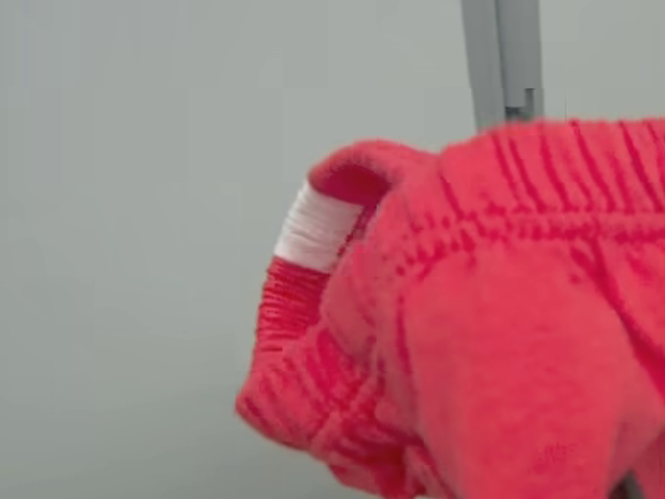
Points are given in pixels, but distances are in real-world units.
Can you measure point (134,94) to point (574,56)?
35.1 cm

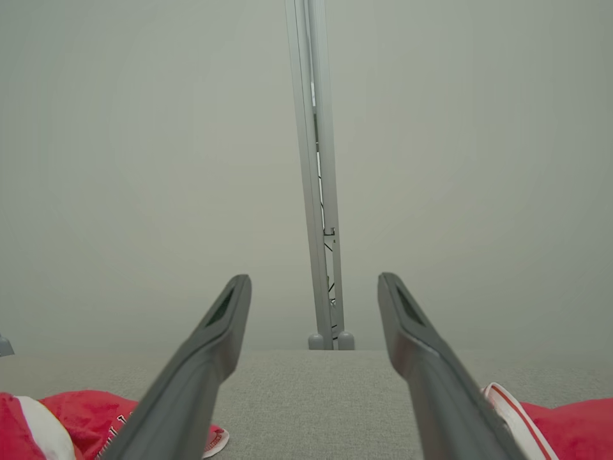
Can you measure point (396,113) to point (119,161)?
62.9 cm

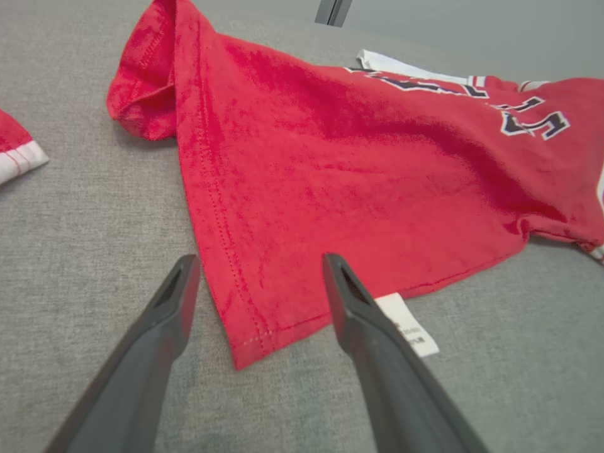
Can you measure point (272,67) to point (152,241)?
12.1 cm

